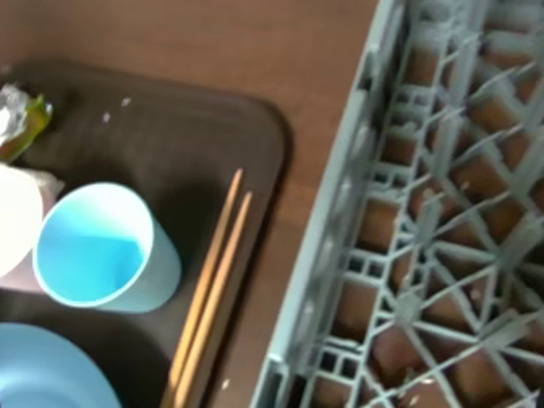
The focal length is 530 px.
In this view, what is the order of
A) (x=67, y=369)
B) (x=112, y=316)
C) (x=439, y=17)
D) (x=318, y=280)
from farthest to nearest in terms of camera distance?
(x=439, y=17)
(x=112, y=316)
(x=67, y=369)
(x=318, y=280)

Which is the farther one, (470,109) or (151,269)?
(470,109)

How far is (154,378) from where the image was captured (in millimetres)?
360

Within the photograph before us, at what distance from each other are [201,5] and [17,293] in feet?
0.970

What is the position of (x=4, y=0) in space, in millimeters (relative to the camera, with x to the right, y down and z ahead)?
(-272, -207, 535)

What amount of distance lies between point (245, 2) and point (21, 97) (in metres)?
0.209

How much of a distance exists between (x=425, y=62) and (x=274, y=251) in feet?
0.621

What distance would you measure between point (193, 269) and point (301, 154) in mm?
120

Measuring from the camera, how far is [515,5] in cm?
40.4

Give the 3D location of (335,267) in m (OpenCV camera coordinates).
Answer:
(0.039, 0.039, 0.316)

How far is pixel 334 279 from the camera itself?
33.4 centimetres

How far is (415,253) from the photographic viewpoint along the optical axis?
0.347 metres

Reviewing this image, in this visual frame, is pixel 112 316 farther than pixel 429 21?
No

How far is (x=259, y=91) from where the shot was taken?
438 mm

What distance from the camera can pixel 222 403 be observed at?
1.139 feet

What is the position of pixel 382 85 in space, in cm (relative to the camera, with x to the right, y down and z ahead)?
(7.5, -8.0, 35.6)

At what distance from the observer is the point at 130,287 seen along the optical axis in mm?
302

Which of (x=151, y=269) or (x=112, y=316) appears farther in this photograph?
(x=112, y=316)

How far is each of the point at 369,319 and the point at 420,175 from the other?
0.361 feet

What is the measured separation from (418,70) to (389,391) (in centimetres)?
24.0

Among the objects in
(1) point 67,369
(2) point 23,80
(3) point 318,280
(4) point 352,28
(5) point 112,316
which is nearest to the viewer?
(3) point 318,280

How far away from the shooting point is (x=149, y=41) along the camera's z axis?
480 millimetres

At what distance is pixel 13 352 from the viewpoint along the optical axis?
1.163ft
